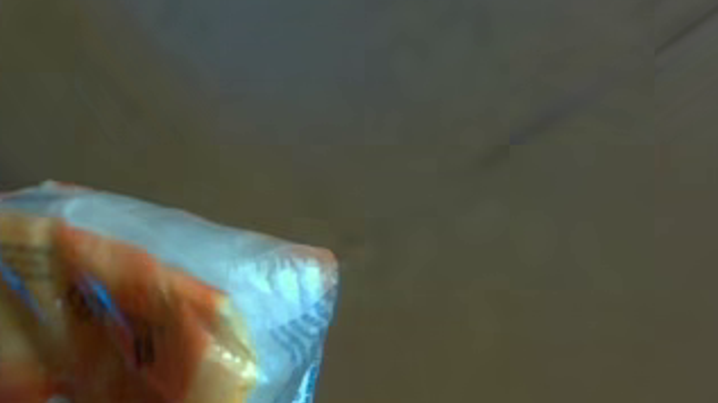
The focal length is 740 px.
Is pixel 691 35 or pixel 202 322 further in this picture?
pixel 691 35

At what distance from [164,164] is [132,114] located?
0.82 inches

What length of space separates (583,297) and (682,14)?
9.8 centimetres

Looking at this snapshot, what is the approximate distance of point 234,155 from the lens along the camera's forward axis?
24.6cm

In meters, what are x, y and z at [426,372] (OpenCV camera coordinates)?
(0.026, 0.068, 0.296)

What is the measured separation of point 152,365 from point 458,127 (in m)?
0.164

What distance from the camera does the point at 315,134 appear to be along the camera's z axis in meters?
0.240

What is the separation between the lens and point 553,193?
0.247 meters

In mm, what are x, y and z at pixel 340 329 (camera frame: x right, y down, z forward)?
(-8, 49, 285)

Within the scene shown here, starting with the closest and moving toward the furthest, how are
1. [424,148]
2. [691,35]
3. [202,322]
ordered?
[202,322] → [691,35] → [424,148]

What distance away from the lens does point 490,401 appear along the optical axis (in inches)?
11.89

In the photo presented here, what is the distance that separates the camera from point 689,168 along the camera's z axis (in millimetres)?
240

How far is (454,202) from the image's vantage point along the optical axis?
0.251 m

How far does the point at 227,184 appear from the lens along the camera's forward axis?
0.827ft

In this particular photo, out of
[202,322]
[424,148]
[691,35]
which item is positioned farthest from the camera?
[424,148]

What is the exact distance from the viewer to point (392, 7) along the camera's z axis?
0.711 feet

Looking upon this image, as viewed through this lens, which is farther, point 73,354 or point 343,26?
point 343,26

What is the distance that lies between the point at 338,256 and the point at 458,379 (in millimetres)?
74

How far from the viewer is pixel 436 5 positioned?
21.6cm

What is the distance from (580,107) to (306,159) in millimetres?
82

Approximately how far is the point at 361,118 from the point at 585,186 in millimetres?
72

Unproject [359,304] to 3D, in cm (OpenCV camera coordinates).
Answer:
(-0.1, 3.9, 27.8)

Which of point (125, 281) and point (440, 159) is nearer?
point (125, 281)
